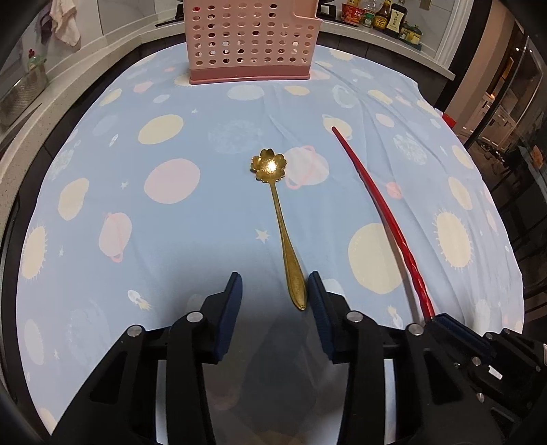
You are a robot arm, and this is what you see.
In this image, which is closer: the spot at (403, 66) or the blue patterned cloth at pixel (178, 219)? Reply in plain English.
Comparing how far the spot at (403, 66) and the blue patterned cloth at pixel (178, 219) are from the camera, the nearer is the blue patterned cloth at pixel (178, 219).
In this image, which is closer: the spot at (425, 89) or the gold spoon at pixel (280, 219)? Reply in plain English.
Comparing how far the spot at (425, 89) and the gold spoon at pixel (280, 219) are from the camera, the nearer is the gold spoon at pixel (280, 219).
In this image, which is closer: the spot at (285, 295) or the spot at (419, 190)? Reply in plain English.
Comparing how far the spot at (285, 295) and the spot at (419, 190) are from the camera, the nearer is the spot at (285, 295).
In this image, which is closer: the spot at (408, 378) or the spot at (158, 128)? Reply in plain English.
Comparing how far the spot at (408, 378) and the spot at (158, 128) are from the camera, the nearer is the spot at (408, 378).
